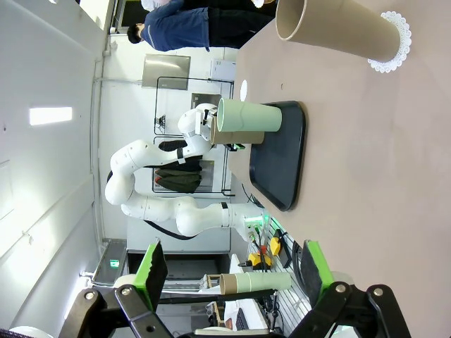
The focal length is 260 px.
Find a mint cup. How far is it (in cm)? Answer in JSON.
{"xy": [237, 115], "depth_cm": 60.5}
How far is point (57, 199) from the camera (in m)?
2.474
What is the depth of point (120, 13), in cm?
319.8
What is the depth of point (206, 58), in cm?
383.0
